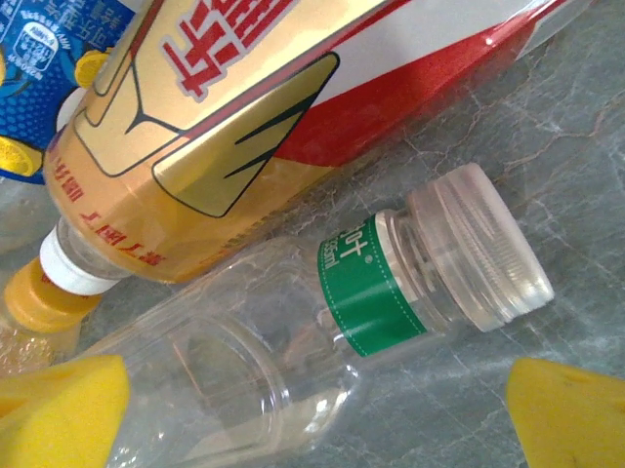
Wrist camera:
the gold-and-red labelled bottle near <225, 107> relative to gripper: left 0.8 inches, then up 2.4 inches, then forward 0.5 inches
